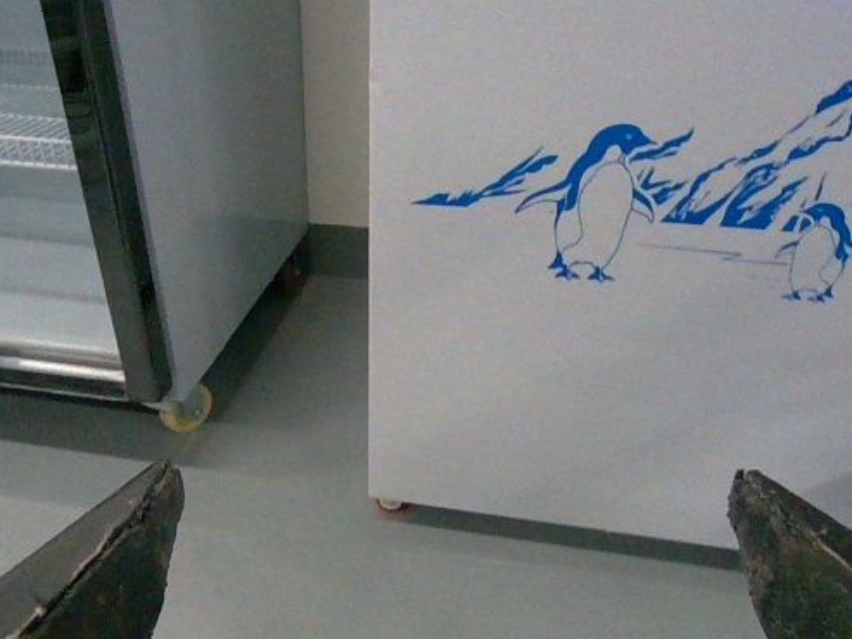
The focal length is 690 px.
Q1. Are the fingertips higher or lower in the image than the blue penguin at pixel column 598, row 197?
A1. lower

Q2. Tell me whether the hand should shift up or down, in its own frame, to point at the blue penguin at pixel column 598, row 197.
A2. down

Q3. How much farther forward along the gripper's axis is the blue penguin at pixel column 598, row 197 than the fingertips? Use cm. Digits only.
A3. 41.6

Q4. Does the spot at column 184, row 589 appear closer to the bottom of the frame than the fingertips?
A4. yes

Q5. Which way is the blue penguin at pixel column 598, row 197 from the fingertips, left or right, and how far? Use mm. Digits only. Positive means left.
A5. -143

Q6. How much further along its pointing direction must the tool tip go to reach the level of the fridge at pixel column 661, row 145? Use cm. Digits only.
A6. 40.7

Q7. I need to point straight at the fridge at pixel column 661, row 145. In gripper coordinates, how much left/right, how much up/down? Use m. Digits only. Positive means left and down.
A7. [-0.179, 0.050]

